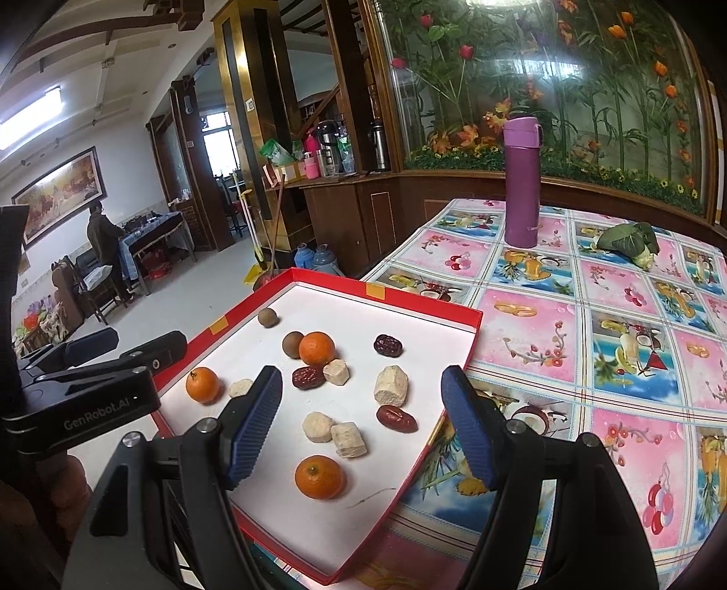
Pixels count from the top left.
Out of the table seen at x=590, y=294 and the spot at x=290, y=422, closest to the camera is the spot at x=290, y=422.
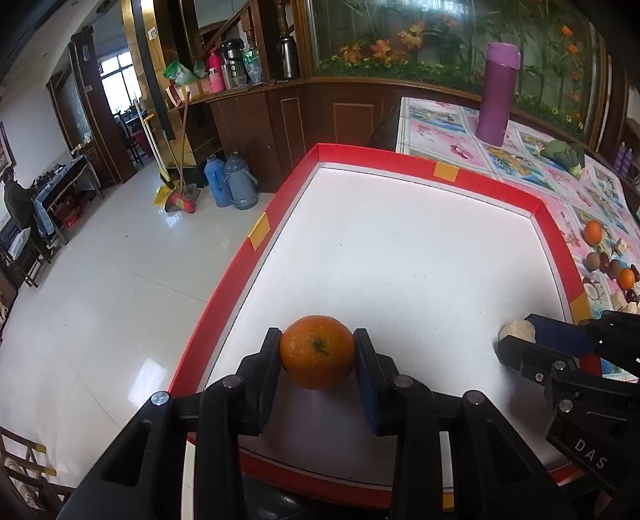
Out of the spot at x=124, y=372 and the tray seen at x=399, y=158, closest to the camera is the tray seen at x=399, y=158.
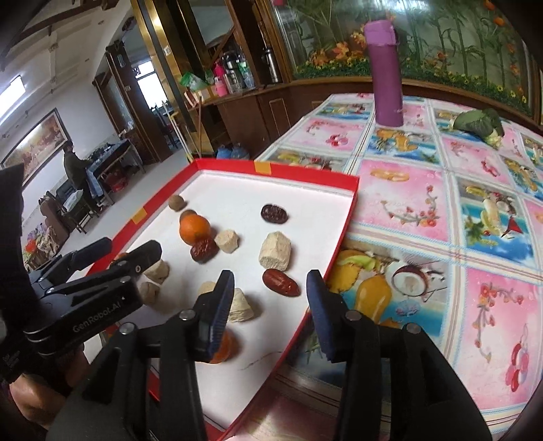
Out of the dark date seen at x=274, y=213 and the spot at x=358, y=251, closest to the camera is the spot at x=358, y=251.
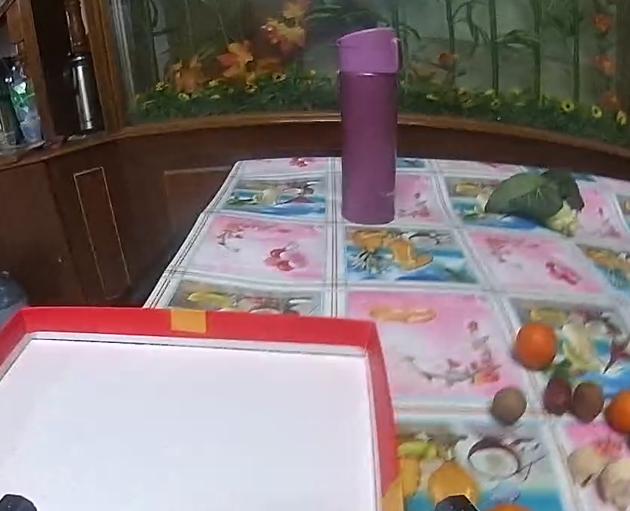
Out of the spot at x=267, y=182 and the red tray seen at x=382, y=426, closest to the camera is the red tray seen at x=382, y=426.
